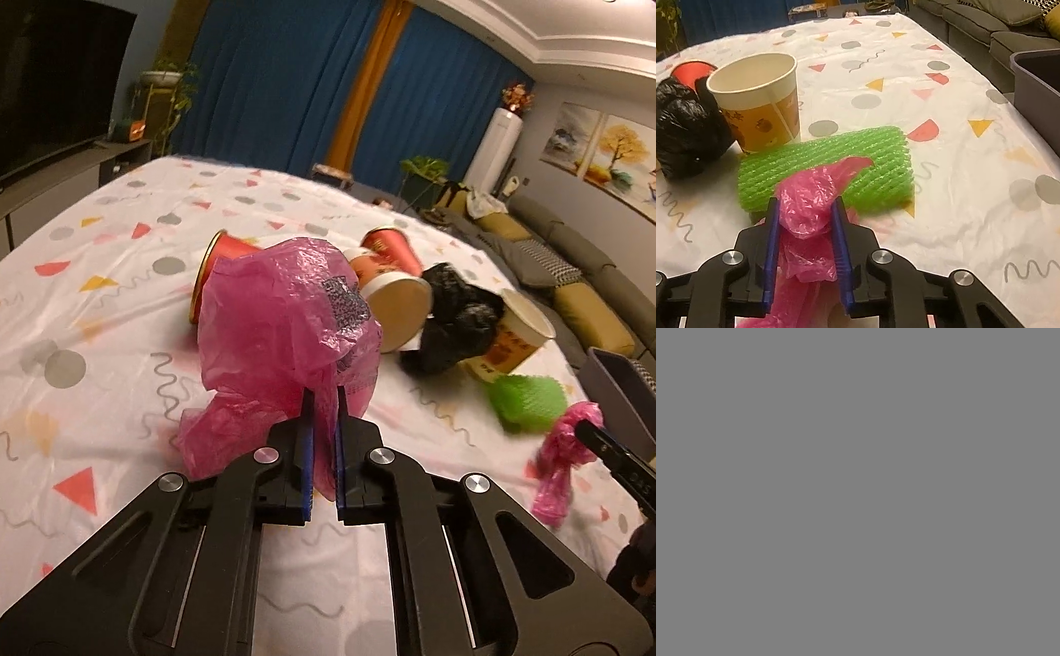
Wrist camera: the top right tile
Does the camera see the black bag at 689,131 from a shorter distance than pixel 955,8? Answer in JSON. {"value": true}
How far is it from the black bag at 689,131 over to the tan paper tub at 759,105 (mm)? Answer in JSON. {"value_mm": 66}
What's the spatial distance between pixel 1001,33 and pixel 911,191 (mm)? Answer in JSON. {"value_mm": 1546}
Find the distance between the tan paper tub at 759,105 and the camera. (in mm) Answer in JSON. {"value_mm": 174}
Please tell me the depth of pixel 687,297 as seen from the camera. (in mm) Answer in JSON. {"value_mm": 59}
